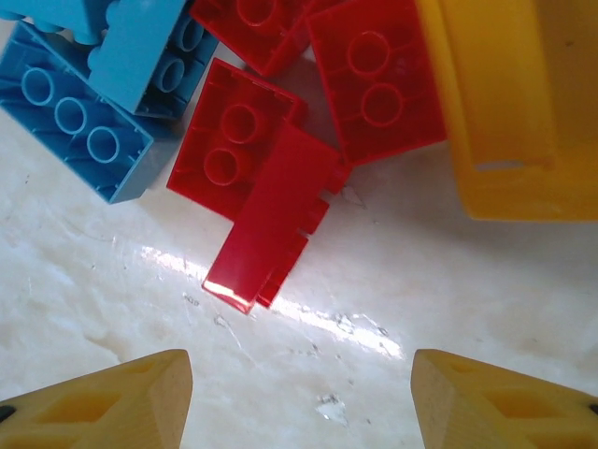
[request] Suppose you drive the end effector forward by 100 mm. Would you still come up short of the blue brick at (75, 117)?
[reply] No.
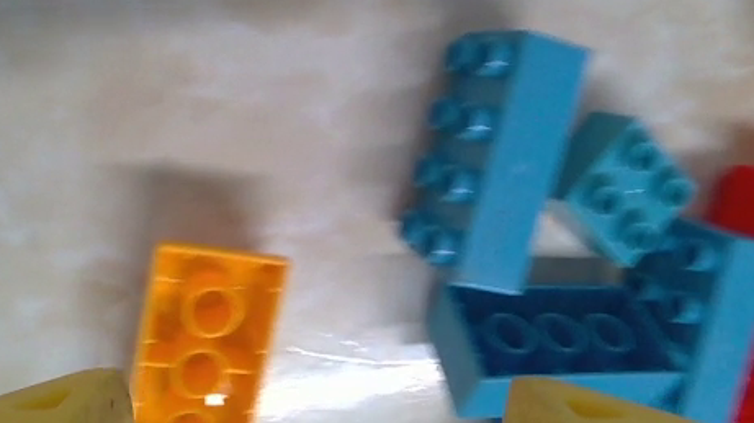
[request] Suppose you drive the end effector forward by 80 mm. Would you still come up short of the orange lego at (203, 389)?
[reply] No.
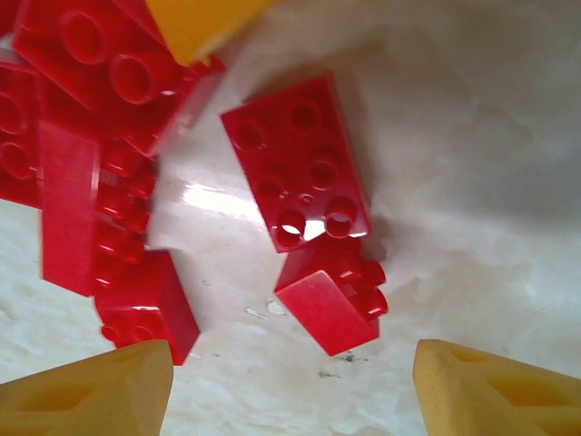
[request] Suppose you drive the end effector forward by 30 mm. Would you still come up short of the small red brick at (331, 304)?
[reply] No.
